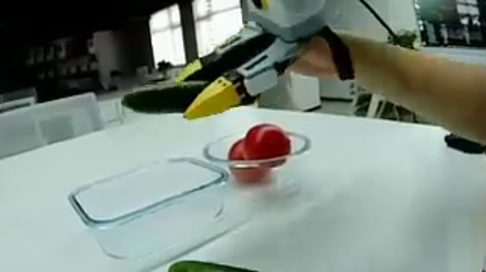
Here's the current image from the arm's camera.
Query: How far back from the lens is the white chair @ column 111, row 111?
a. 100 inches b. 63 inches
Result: a. 100 inches
